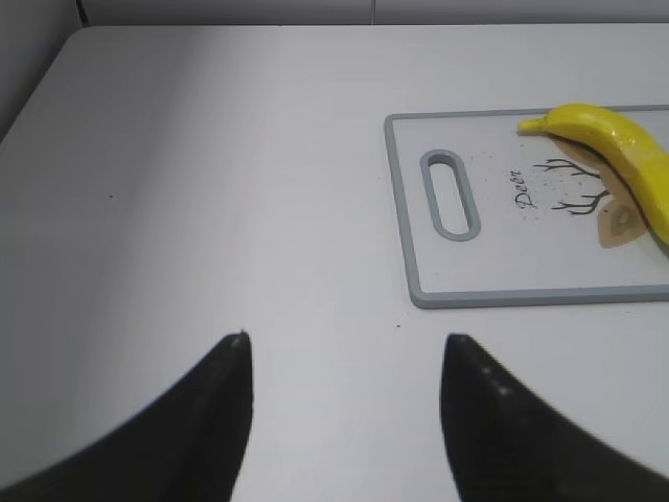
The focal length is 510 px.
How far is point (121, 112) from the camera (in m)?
0.549
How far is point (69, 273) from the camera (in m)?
0.416
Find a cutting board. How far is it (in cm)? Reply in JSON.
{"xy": [512, 219], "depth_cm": 44.0}
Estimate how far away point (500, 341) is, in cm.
37.4
